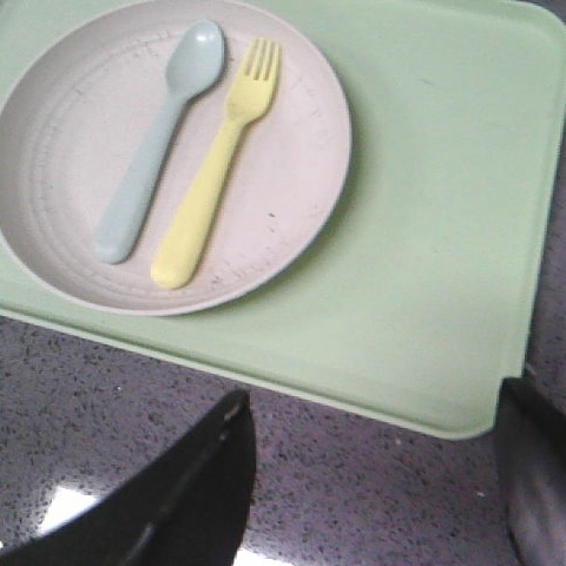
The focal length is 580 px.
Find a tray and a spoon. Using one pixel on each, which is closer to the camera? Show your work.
Tray: at (396, 321), depth ≈ 30.7 cm
Spoon: at (195, 64), depth ≈ 35.7 cm
Comparison: 30.7 < 35.7
Closer: tray
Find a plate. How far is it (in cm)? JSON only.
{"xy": [77, 114], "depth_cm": 35.3}
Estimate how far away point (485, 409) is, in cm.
28.4
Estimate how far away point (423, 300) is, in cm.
31.1
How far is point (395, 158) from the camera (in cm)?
34.2
